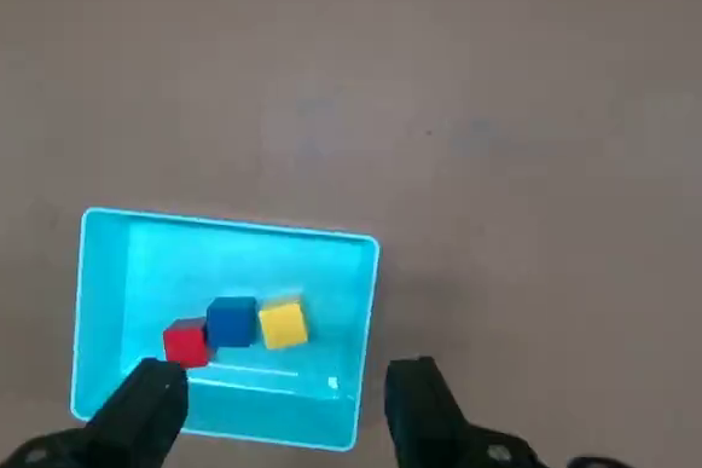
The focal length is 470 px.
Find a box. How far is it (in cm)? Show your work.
Pixel: (232, 258)
Edges: (209, 436), (232, 222)
Span in pixels = sqrt((232 - 209)^2 + (436 - 222)^2) = 215 px
Physical span ≈ 25.0 cm
Distance from the camera = focal length * physical span / span in pixels = 470 * 25.0 / 215 = 54.7 cm
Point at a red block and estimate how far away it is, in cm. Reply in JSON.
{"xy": [185, 342], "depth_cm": 55.4}
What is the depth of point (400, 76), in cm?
57.0
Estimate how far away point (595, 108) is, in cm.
56.7
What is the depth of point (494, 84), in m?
0.57
